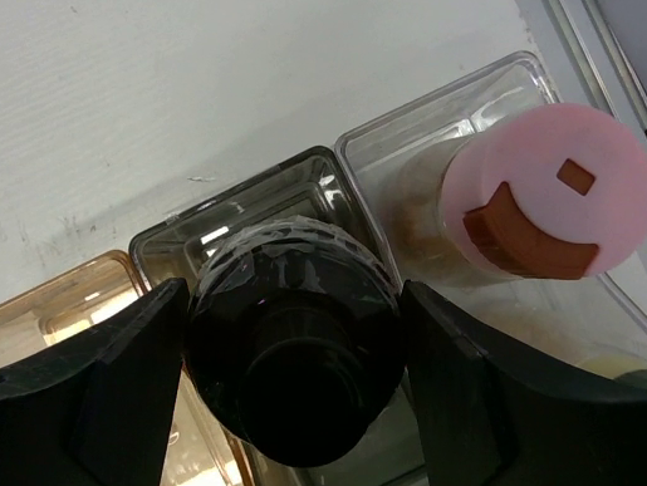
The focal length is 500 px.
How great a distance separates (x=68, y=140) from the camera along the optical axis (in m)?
0.229

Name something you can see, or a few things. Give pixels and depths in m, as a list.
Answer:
- pink-capped bottle [549, 192]: 0.129 m
- dark-capped bottle [288, 299]: 0.111 m

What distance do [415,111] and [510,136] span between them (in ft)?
0.173

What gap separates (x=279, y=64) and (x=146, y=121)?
7.0 centimetres

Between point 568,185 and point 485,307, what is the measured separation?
115 millimetres

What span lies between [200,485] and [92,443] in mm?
174

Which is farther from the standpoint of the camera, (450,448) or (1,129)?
(1,129)

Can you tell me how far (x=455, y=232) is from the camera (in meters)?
0.150

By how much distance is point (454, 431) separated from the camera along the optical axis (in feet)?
0.320

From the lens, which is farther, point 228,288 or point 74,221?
point 74,221

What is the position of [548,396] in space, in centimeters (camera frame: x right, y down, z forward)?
(2.7, 1.9, 6.3)

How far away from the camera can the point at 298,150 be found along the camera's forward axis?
23.5cm

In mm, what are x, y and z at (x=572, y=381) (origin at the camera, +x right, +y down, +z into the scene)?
(36, 20, 75)

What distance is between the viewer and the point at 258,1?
233 mm

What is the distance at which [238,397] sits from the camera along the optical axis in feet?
0.292

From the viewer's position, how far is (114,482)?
0.091 m

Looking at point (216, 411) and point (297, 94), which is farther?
point (297, 94)

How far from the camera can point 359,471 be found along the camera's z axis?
0.240 metres
